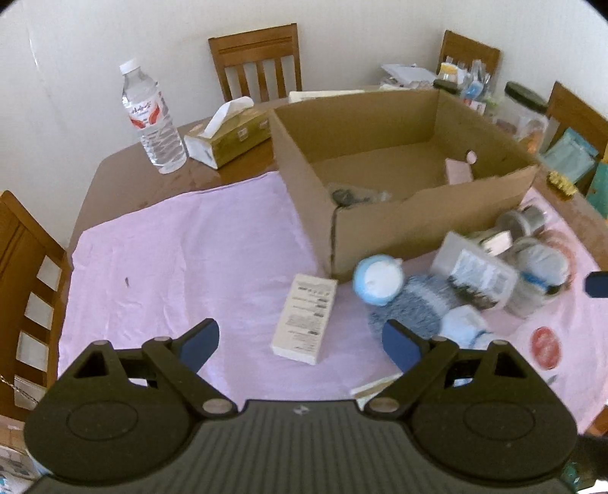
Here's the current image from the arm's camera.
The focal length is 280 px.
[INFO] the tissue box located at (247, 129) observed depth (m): 0.44
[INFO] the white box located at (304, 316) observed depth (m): 0.24
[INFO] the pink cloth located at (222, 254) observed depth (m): 0.32
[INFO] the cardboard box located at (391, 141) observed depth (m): 0.42
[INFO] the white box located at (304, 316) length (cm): 8
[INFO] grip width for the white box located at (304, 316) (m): 0.04
